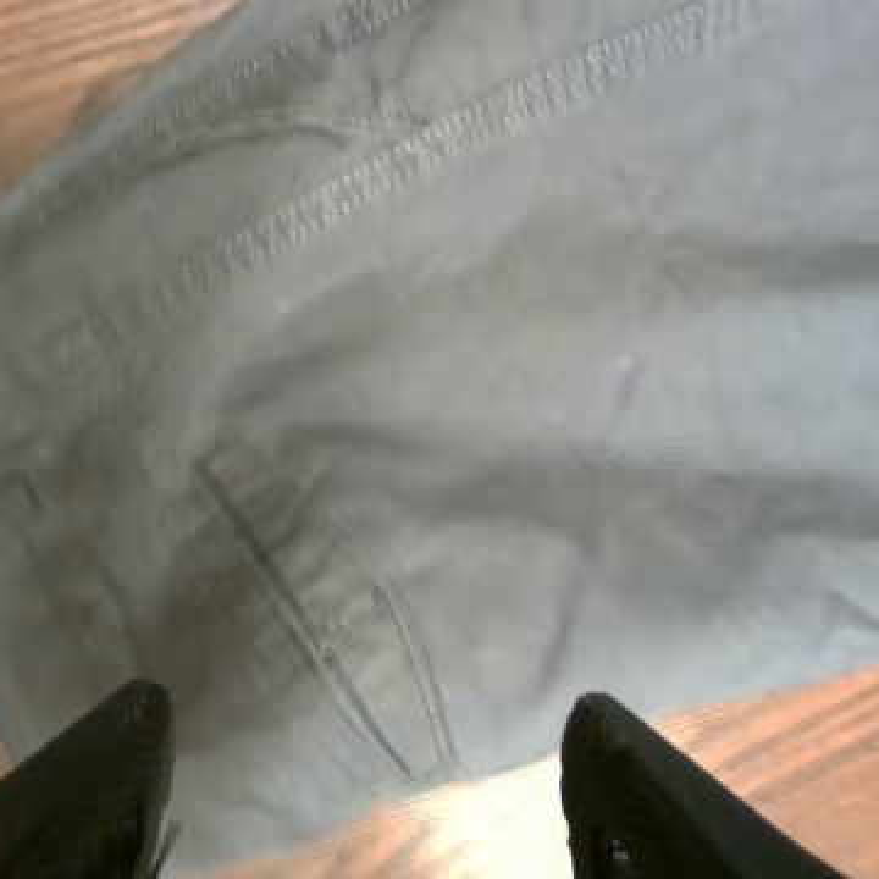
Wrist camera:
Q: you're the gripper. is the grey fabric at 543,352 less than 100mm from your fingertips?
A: no
